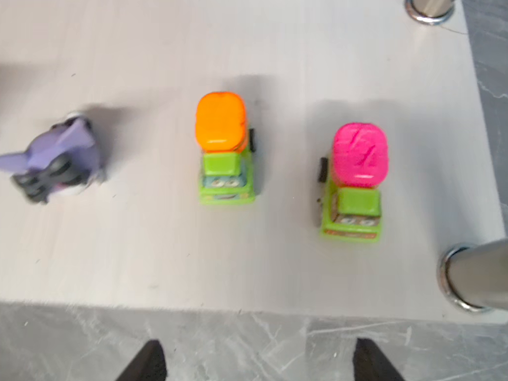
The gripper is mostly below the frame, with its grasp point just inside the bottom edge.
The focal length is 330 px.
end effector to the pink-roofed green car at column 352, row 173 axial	0.073m
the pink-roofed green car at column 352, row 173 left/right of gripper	Right
